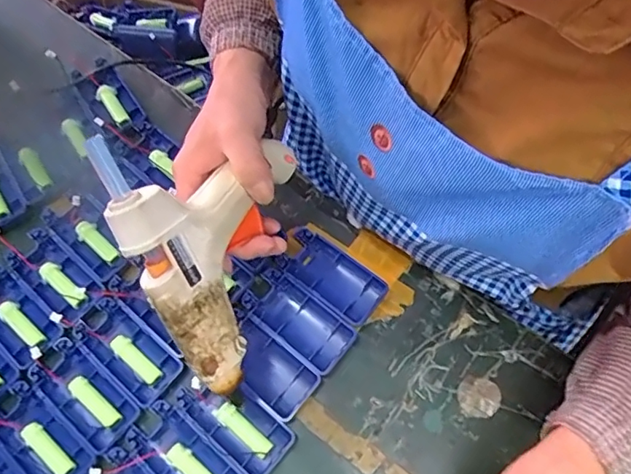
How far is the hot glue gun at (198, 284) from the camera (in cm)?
36.6
